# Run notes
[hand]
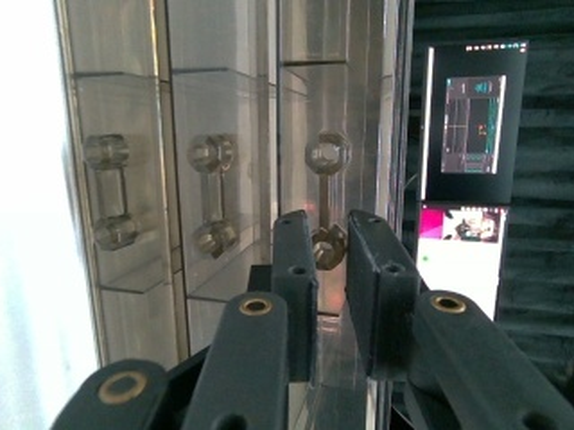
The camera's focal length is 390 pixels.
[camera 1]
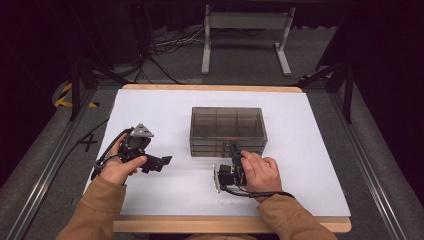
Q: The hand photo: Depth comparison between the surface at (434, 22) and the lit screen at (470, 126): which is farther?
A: the surface at (434, 22)
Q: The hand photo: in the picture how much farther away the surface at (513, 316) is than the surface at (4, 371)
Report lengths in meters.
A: 1.72 metres
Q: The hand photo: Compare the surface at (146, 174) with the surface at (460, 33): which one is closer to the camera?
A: the surface at (146, 174)
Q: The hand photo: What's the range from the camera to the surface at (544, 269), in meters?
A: 1.76 metres
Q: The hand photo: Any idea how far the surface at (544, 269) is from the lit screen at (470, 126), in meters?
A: 0.84 metres
